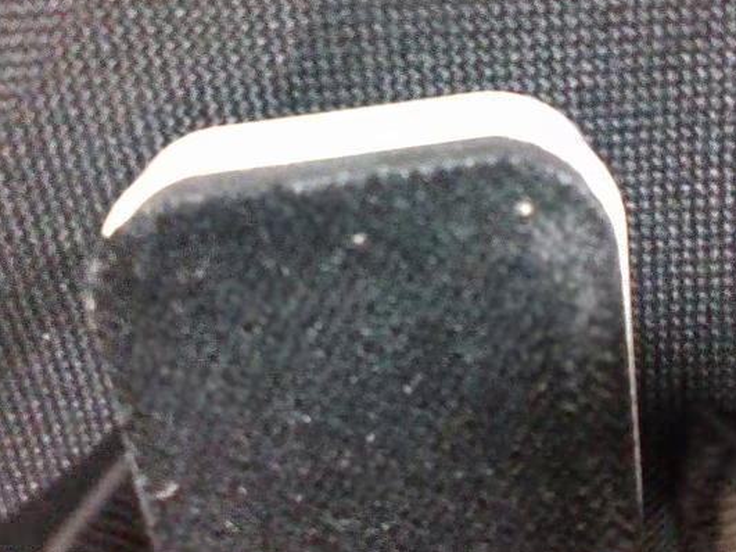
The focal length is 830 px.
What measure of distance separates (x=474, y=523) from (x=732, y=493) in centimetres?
4.8

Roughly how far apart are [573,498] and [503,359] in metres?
0.02

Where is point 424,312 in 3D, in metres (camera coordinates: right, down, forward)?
(0.006, 0.004, 0.084)

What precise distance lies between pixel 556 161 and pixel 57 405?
0.08 meters

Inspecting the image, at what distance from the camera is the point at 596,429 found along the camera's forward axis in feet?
0.29

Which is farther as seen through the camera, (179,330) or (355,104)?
(355,104)

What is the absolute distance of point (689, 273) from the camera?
4.49 inches

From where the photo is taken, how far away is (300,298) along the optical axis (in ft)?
0.28

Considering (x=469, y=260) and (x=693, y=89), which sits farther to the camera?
(x=693, y=89)

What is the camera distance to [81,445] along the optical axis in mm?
107

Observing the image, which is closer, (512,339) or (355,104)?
(512,339)

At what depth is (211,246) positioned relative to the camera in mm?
83

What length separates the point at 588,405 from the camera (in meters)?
0.09

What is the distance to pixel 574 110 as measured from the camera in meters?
0.11

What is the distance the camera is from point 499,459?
0.09 meters

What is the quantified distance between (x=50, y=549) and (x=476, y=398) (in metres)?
0.05

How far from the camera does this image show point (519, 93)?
107mm

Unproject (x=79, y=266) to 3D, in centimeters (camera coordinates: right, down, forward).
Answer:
(-3.9, -0.1, 11.6)

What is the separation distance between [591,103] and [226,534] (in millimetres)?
69

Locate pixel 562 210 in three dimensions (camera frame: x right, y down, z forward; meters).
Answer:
(0.019, -0.006, 0.081)

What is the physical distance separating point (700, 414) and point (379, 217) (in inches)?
2.56
